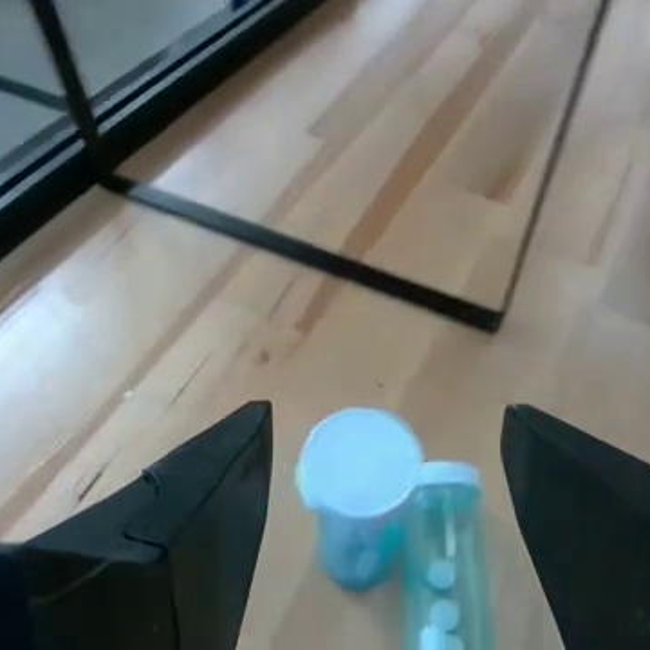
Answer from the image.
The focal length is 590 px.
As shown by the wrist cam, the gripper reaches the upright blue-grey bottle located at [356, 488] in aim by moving down.
